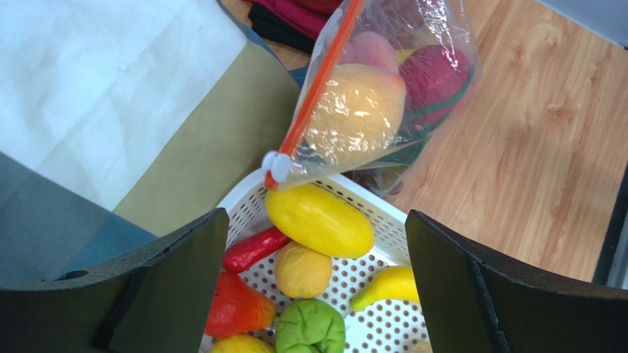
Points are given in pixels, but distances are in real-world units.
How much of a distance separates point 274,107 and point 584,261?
43.5 centimetres

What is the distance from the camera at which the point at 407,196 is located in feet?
1.297

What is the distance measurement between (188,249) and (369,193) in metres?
0.215

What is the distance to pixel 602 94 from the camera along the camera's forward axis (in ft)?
1.516

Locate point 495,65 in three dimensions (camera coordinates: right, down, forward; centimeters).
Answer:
(25.2, -16.3, 45.0)

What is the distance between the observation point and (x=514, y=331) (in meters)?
0.068

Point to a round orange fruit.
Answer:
(353, 118)

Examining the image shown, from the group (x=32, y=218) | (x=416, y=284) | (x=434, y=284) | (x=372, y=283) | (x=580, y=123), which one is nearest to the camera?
(x=434, y=284)

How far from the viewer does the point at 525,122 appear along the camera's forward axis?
437 mm

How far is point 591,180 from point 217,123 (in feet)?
1.607

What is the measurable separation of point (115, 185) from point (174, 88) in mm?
80

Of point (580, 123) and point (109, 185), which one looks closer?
point (109, 185)

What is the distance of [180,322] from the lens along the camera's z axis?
0.099 metres

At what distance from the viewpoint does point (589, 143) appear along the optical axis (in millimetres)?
443

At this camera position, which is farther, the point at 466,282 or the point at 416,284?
the point at 416,284

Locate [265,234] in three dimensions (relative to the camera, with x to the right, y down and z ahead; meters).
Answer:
(-0.056, 0.058, 0.337)

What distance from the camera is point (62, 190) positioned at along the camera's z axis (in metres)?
0.194

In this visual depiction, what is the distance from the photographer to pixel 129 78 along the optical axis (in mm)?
211
